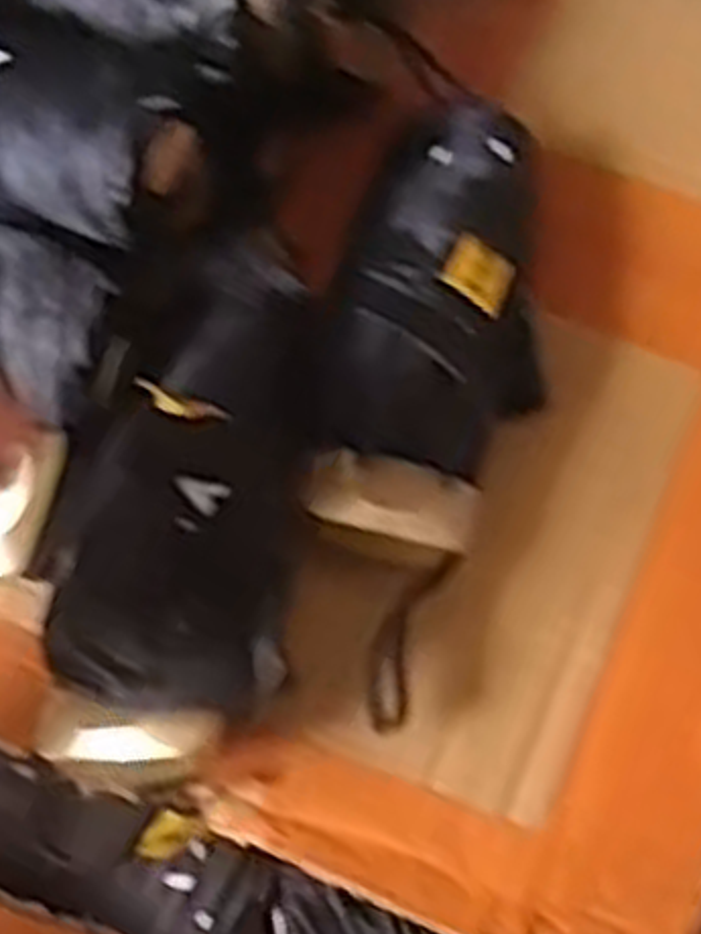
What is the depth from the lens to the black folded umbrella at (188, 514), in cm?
43.8
